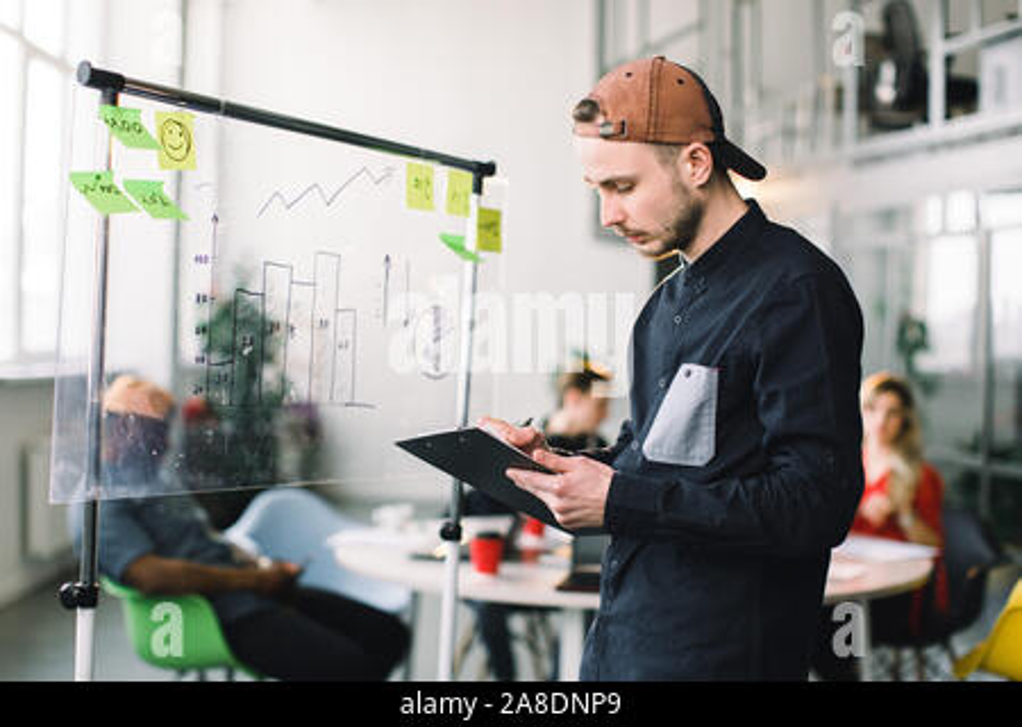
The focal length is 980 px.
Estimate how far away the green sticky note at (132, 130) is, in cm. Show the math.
Edge pixels: (99, 107), (158, 148)
Physical size ≈ 11.6 cm
Apparent size = sqrt((158 - 99)^2 + (148 - 107)^2) = 72 px
Distance = focal length * physical size / apparent size = 980 * 11.6 / 72 = 157.9 cm
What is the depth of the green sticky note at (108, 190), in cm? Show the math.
Edge pixels: (70, 174), (139, 211)
Physical size ≈ 12.5 cm
Apparent size = sqrt((139 - 70)^2 + (211 - 174)^2) = 78 px
Distance = focal length * physical size / apparent size = 980 * 12.5 / 78 = 157.1 cm
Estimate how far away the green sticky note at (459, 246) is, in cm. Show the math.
Edge pixels: (445, 232), (477, 263)
Physical size ≈ 10.3 cm
Apparent size = sqrt((477 - 445)^2 + (263 - 232)^2) = 45 px
Distance = focal length * physical size / apparent size = 980 * 10.3 / 45 = 224.3 cm
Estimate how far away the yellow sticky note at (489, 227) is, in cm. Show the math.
Edge pixels: (489, 207), (489, 252)
Physical size ≈ 11.0 cm
Apparent size = 252 - 207 = 45 px
Distance = focal length * physical size / apparent size = 980 * 11.0 / 45 = 239.6 cm
